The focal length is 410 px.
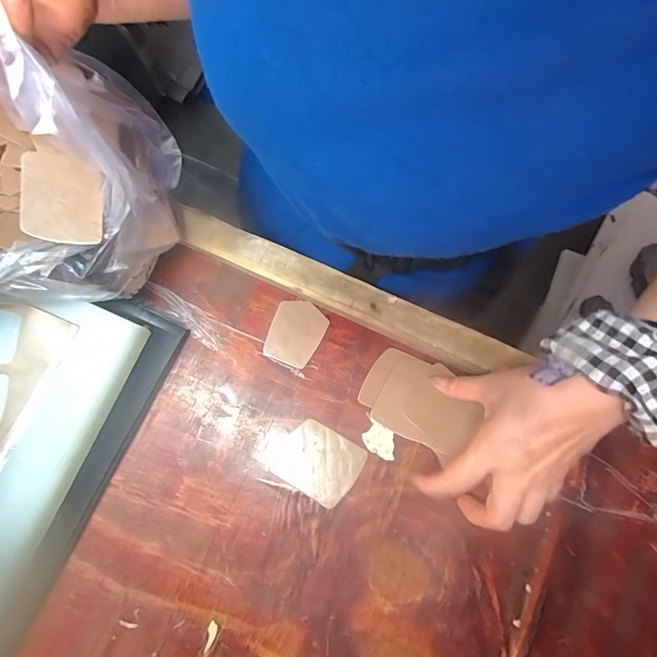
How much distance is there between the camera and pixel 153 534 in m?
0.345

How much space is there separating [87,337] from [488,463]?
33.0 centimetres

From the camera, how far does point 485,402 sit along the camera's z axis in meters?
0.317

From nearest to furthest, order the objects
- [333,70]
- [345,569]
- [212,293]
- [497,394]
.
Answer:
[333,70], [497,394], [345,569], [212,293]

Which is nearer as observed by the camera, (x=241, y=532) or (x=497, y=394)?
(x=497, y=394)

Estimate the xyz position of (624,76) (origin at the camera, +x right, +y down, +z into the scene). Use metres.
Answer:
(0.106, -0.090, 0.146)

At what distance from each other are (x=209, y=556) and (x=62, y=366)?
199mm

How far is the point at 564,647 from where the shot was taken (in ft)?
1.108

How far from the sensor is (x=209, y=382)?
0.369 meters

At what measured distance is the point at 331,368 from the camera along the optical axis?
0.374m

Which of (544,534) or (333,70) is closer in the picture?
(333,70)

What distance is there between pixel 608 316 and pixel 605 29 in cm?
18.6

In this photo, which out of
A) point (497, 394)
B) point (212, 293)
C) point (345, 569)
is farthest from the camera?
point (212, 293)

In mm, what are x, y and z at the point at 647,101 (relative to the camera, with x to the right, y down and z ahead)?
(120, -86, 154)

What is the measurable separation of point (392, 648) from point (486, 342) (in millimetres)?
258

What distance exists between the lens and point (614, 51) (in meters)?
0.139

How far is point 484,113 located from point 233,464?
31.8cm

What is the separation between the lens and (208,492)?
353 millimetres

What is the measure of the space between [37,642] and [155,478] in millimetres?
152

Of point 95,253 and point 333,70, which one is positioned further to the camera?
point 95,253

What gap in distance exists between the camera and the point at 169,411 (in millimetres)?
364

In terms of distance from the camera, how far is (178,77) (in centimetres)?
122.8

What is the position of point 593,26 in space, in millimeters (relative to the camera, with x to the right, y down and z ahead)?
(89, -102, 137)
